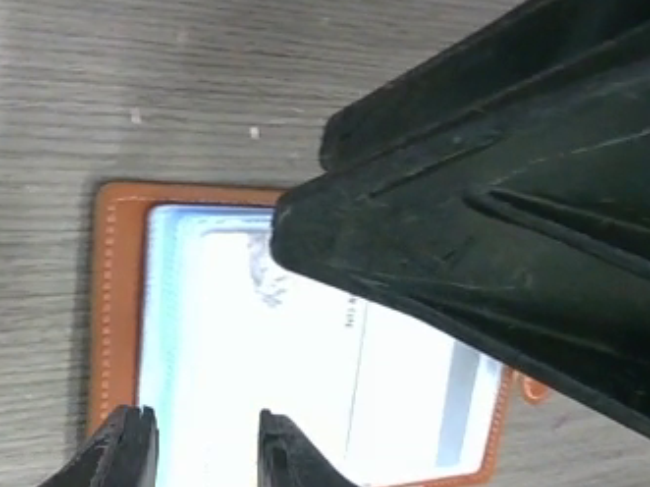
<question>How far am I from the brown card holder located at (x=124, y=205), measured at the fingertips? Measure in mm.</question>
<answer>~75 mm</answer>
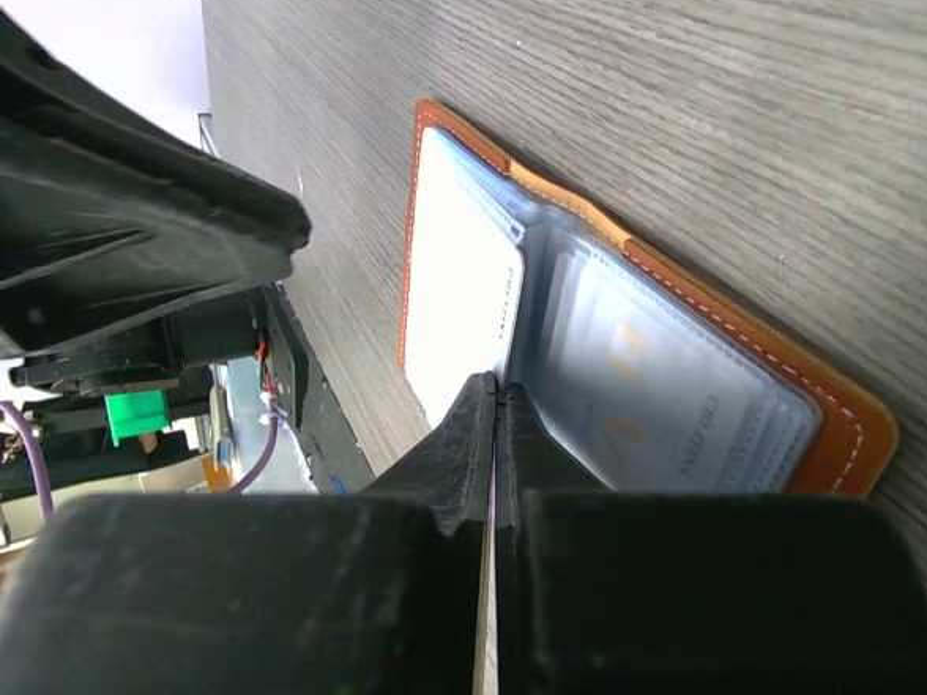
<question>How far am I from the card holder located at (x=853, y=446), measured at the fingertips? Measure in mm.</question>
<answer>~81 mm</answer>
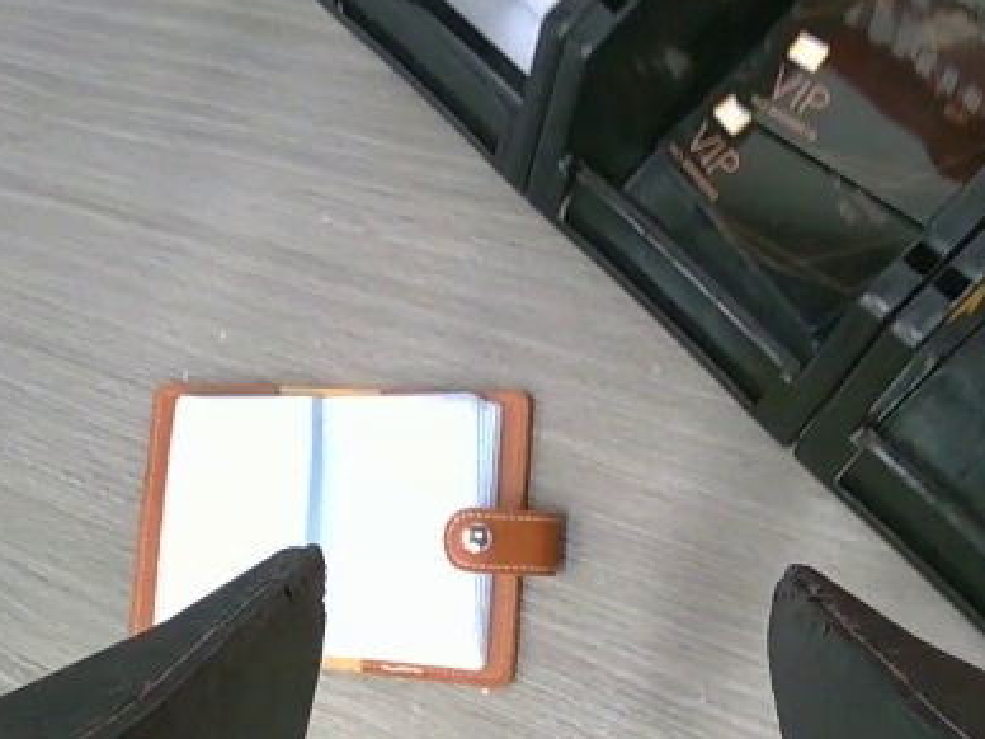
<question>How far am I from the brown card holder located at (x=509, y=542), measured at the fingertips? Measure in mm.</question>
<answer>~178 mm</answer>
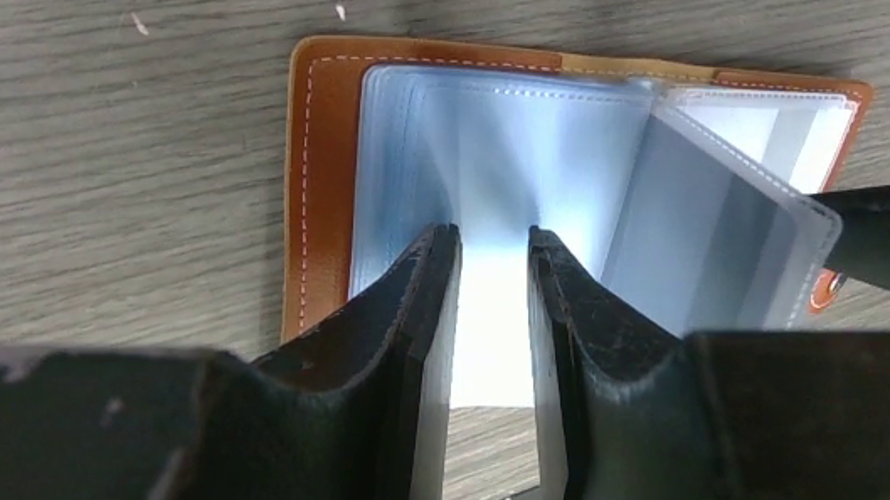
<question>How far am I from the brown card holder located at (x=330, y=66), measured at the fingertips? Measure in mm.</question>
<answer>~52 mm</answer>
